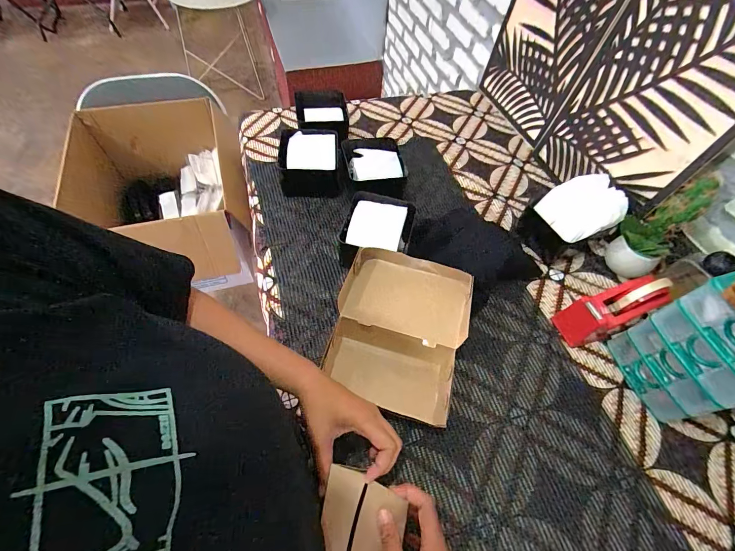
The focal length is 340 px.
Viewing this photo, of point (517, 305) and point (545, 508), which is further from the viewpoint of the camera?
point (517, 305)

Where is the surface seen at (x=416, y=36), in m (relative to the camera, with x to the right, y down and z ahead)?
(0.209, -1.013, 1.424)

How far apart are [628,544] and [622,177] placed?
58.5cm

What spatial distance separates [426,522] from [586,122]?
0.777 meters

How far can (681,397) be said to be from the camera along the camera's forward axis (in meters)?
0.464

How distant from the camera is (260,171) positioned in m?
0.727

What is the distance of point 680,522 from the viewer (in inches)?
16.96

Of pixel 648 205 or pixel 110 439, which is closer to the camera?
pixel 110 439

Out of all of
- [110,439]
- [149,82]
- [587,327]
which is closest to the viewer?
[110,439]

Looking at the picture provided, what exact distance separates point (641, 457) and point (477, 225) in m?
0.448

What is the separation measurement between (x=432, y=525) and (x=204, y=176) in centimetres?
111.0

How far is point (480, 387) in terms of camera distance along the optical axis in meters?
0.516

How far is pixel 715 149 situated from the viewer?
0.512 m

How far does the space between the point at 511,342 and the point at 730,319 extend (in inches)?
10.09

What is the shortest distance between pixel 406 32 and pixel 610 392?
1.599 metres

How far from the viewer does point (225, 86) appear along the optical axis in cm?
216.2

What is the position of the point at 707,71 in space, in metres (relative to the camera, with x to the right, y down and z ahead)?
(0.520, -0.313, 0.515)

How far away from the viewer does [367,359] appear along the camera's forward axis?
0.527 metres

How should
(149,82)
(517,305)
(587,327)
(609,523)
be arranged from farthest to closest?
(149,82), (517,305), (587,327), (609,523)

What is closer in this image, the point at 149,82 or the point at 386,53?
the point at 149,82

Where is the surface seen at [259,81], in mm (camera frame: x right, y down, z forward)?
(-739, -1334, 2311)

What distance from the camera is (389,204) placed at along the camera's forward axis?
0.623m

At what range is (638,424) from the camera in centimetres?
49.7
